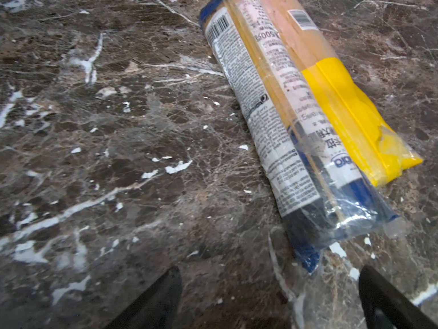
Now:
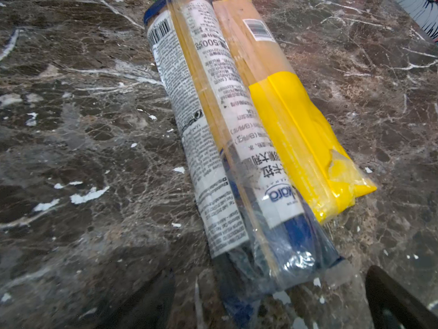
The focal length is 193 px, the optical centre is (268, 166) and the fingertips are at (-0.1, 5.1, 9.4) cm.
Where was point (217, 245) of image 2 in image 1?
[290, 203]
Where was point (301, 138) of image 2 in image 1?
[351, 116]
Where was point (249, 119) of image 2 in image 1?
[309, 100]
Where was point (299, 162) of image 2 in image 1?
[351, 138]
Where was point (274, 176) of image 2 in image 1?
[337, 147]
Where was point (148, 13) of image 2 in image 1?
[205, 10]
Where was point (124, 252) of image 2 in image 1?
[211, 211]
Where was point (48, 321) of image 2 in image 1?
[166, 258]
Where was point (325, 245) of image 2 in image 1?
[383, 204]
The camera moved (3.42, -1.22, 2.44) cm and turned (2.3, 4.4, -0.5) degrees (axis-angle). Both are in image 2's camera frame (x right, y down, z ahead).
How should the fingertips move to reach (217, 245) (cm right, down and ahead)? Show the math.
In image 1: (290, 203)
Lens distortion: small
Corrected for the turn = (290, 203) rotated by (-2.3, -4.4, 0.5) degrees = (275, 211)
Shift in x = 275 − 217 = 58 px
Pixels from centre = 275 − 268 = 7 px
Depth = (focal length × move right − pixels from centre × move ahead) ÷ shift = (193 × 3.42 − 7 × 2.44) ÷ 58 = (660.06 − 17.08) ÷ 58 = 642.98 ÷ 58 = 11.1 cm
Right of the camera ≈ -3.0 cm
Down from the camera ≈ 4.3 cm
Offset = (right, down, depth) − fingertips = (-3.0, 4.3, 11.1) − (-0.1, 5.1, 9.4) = (-2.9, -0.8, 1.7) cm
Would the fingertips close on that exact spot? no
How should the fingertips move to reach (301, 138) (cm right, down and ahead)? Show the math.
In image 1: (351, 116)
Lens distortion: small
Corrected for the turn = (351, 116) rotated by (-2.3, -4.4, 0.5) degrees = (334, 126)
Shift in x = 334 − 301 = 33 px
Pixels from centre = 334 − 268 = 66 px
Depth = (focal length × move right − pixels from centre × move ahead) ÷ shift = (193 × 3.42 − 66 × 2.44) ÷ 33 = (660.06 − 161.04) ÷ 33 = 499.02 ÷ 33 = 15.1 cm
Right of the camera ≈ 2.5 cm
Down from the camera ≈ -2.0 cm
Offset = (right, down, depth) − fingertips = (2.5, -2.0, 15.1) − (-0.1, 5.1, 9.4) = (2.6, -7.1, 5.7) cm
Would the fingertips close on that exact spot? no
